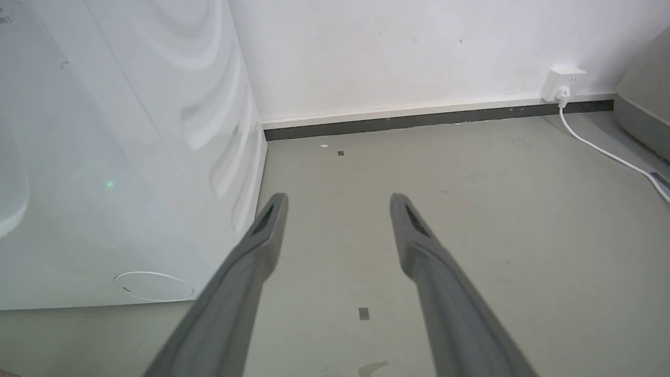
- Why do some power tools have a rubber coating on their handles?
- The rubber gives a better grip and helps soften vibration.
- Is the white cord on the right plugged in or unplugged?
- The white cord is plugged in at the wall.
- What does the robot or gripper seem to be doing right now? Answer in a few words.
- hovering open, holding nothing
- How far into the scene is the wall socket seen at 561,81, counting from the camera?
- ~71.1 cm
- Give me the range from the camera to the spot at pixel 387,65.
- ~68.6 cm
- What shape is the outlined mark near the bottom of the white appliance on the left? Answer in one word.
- oval
